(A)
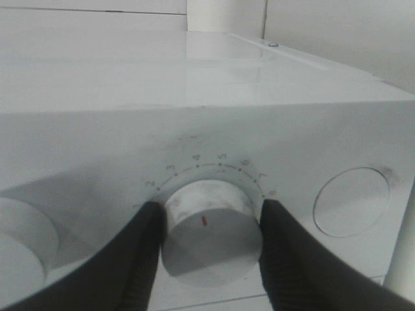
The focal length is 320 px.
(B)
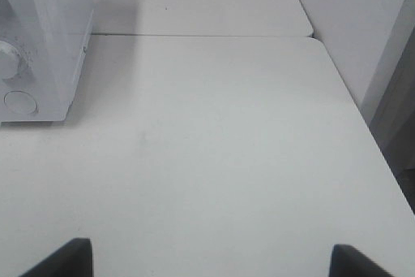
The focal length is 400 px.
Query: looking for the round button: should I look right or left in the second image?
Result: left
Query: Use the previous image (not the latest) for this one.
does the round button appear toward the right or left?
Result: right
